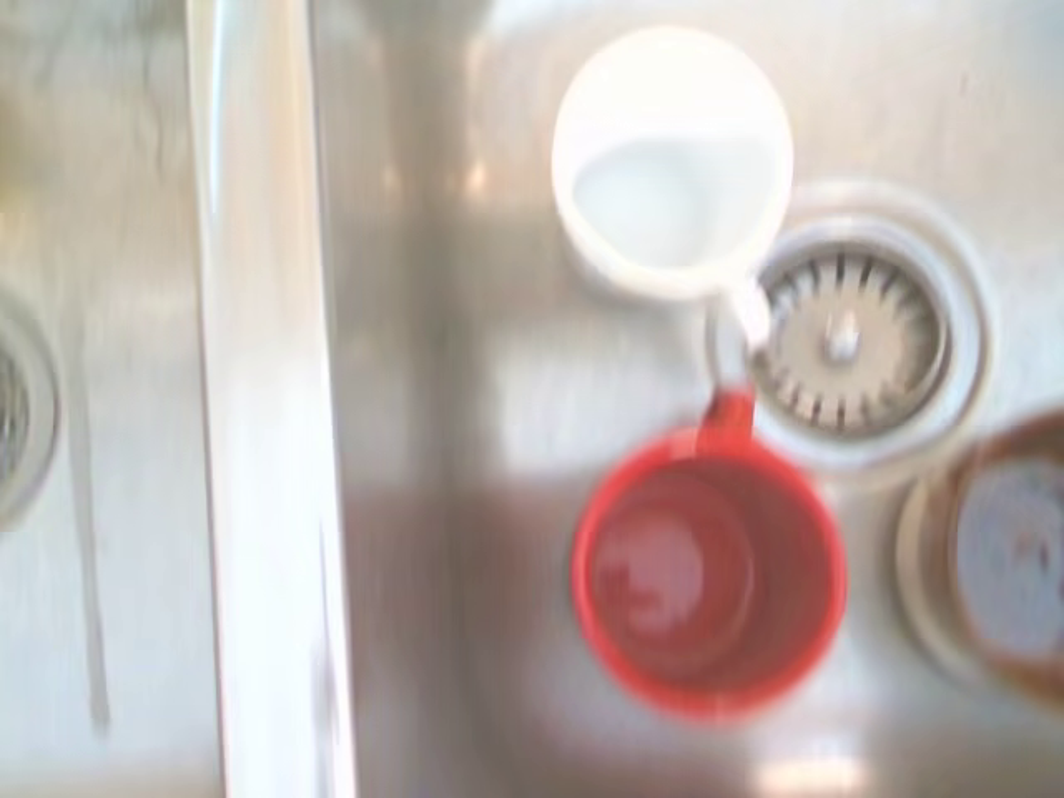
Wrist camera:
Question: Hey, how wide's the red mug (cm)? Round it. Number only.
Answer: 9

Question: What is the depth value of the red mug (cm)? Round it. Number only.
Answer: 43

